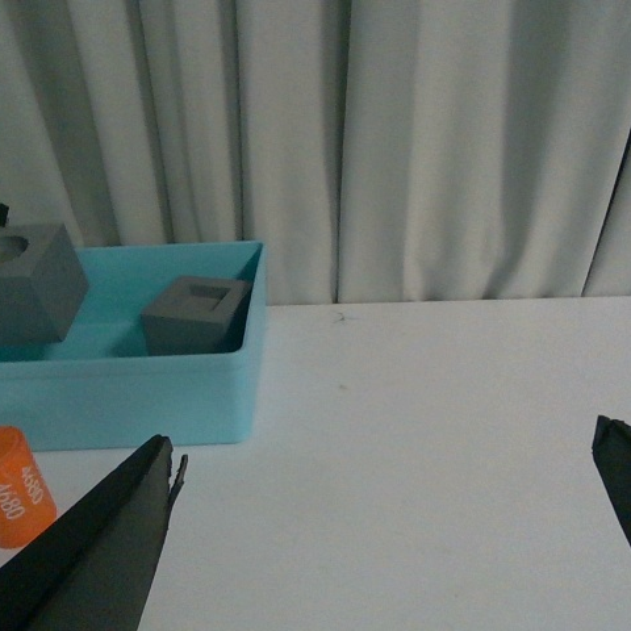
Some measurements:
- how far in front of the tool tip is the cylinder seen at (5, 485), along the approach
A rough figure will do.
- Roughly 0.17m
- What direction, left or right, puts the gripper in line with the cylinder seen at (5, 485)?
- Left
